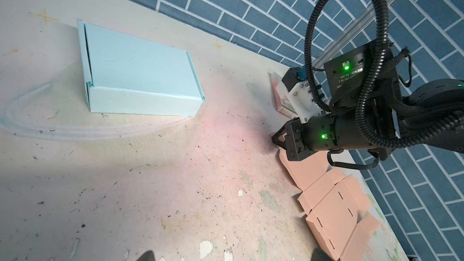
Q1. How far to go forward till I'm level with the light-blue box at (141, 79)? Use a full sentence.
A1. Measured along the approach axis, the fingertips are short of the light-blue box at (141, 79) by 20.1 centimetres.

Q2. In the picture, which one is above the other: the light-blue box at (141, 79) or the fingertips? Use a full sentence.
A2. In the picture, the light-blue box at (141, 79) is above the fingertips.

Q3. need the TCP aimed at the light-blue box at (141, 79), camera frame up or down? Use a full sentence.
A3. To be aimed dead at the light-blue box at (141, 79), I should move in my camera view up.

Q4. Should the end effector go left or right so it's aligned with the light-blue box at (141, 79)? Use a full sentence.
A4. Measured against the claw, the light-blue box at (141, 79) lies left.

